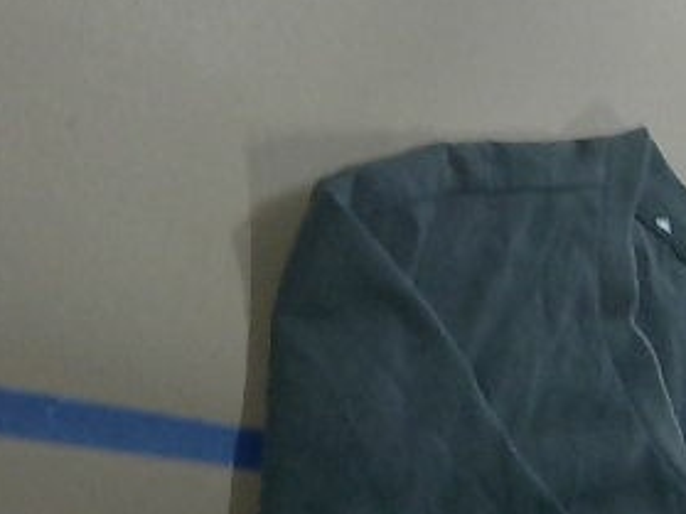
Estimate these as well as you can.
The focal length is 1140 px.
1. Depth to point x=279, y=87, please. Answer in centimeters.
It's 29.8 cm away.
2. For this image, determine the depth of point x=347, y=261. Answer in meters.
Close to 0.293 m.
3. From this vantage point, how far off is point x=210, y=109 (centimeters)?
28.4 cm from the camera.
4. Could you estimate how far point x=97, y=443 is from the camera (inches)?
The depth is 10.3 in.
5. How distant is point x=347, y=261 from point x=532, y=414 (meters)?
Close to 0.091 m.
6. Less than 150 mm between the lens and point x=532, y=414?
Nope.
